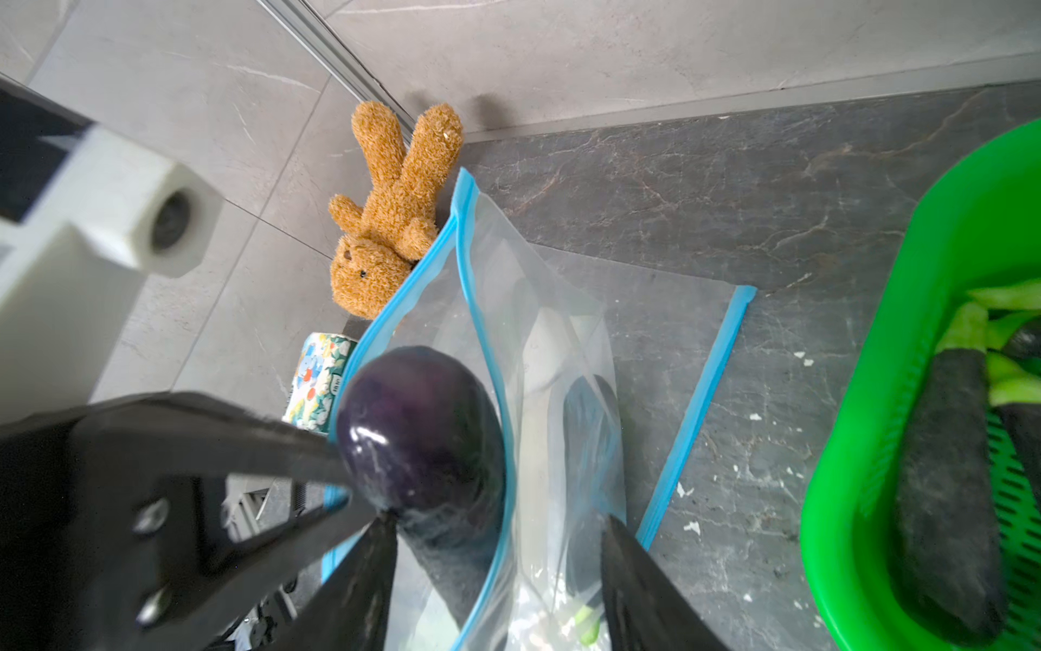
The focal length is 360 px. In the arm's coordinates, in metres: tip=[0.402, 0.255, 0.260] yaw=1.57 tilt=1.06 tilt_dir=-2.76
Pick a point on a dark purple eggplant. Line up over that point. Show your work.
Dark purple eggplant: at (423, 433)
Spot straight below the gripper: (682, 532)
Offset right in the picture ≈ -0.005 m
Offset up in the picture ≈ 0.020 m
Picture right, in the arm's axes = (cos(yaw), sin(yaw)) = (cos(1.57), sin(1.57)) = (0.001, 1.000)
Picture up, in the arm's axes = (-sin(yaw), cos(yaw)) = (-1.000, 0.001)
Move = offset right * picture right + offset up * picture up = -0.005 * (0.001, 1.000) + 0.020 * (-1.000, 0.001) = (-0.020, -0.005) m
Goal = tip + move = (0.402, 0.255) + (-0.020, -0.005) = (0.382, 0.250) m
Length of the move = sqrt((-0.020)^2 + (-0.005)^2) = 0.021 m
Lined up before moving (within 0.02 m)? 0.021 >= 0.02, so no
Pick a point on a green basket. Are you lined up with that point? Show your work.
Green basket: at (901, 338)
Spot straight below the gripper: (682, 532)
Offset right in the picture ≈ 0.131 m
Offset up in the picture ≈ 0.078 m
Picture right, in the arm's axes = (cos(yaw), sin(yaw)) = (cos(1.57), sin(1.57)) = (0.001, 1.000)
Picture up, in the arm's axes = (-sin(yaw), cos(yaw)) = (-1.000, 0.001)
Move = offset right * picture right + offset up * picture up = 0.131 * (0.001, 1.000) + 0.078 * (-1.000, 0.001) = (-0.078, 0.131) m
Goal = tip + move = (0.402, 0.255) + (-0.078, 0.131) = (0.324, 0.386) m
Length of the move = sqrt((-0.078)^2 + 0.131^2) = 0.152 m
Lined up (within 0.02 m)? 0.152 >= 0.02, so no
